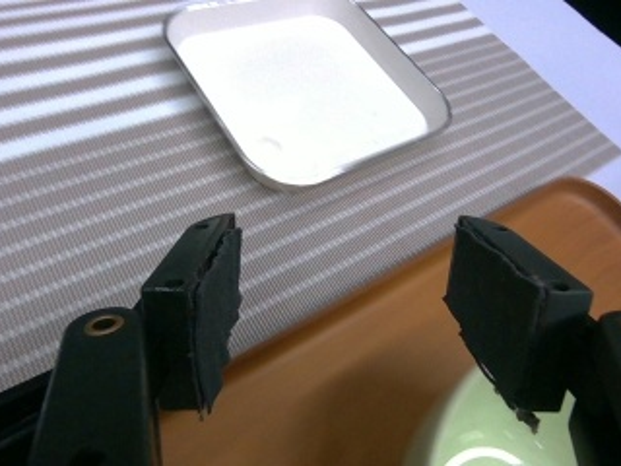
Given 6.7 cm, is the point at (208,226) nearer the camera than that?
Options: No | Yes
No
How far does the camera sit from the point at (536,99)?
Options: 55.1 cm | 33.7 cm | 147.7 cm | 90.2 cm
33.7 cm
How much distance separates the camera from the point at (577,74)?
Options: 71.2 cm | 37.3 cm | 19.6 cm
37.3 cm
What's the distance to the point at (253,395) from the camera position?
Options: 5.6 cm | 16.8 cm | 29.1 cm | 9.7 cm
16.8 cm
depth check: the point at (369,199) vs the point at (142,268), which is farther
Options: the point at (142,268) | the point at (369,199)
the point at (369,199)
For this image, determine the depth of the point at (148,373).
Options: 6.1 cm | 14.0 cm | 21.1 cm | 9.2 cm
6.1 cm
